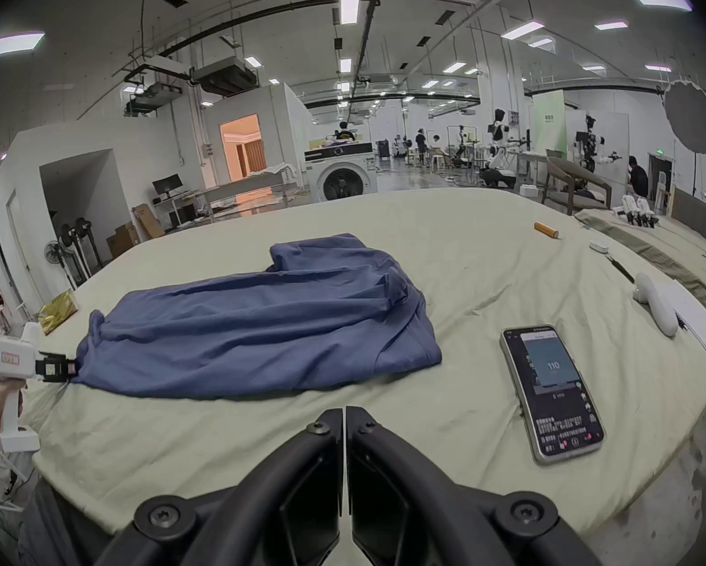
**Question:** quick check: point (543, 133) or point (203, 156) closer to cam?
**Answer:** Point (543, 133).

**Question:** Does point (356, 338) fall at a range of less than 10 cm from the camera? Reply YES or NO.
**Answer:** NO.

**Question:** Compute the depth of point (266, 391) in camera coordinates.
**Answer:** About 23.0 cm.

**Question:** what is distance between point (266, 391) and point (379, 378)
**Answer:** About 11.4 cm.

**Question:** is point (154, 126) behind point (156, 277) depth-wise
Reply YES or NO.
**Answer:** YES.

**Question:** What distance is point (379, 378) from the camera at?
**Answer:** About 23.1 cm.

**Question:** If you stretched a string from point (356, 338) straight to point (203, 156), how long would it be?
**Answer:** About 745.9 cm.

